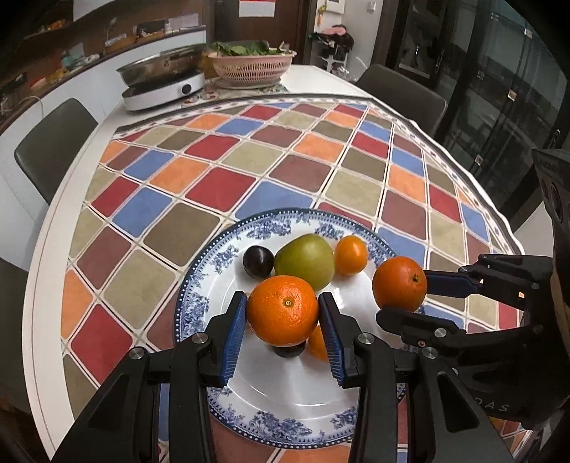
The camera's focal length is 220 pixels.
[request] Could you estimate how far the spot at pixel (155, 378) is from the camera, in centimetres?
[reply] ~6.2 centimetres
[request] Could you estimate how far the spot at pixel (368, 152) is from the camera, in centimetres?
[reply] ~33.0 centimetres
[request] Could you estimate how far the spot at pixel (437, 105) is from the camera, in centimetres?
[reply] ~42.8 centimetres
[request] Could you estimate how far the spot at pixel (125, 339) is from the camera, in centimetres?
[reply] ~14.7 centimetres
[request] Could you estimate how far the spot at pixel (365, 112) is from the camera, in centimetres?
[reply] ~44.8 centimetres
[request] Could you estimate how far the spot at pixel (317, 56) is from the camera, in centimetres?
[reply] ~146.0 centimetres
